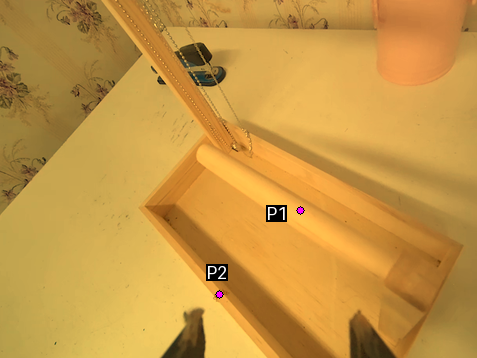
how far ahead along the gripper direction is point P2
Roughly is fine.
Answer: 4 inches
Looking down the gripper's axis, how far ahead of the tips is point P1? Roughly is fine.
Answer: 2 inches
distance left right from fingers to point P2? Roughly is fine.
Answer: 2 inches left
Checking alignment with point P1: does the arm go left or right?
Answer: right
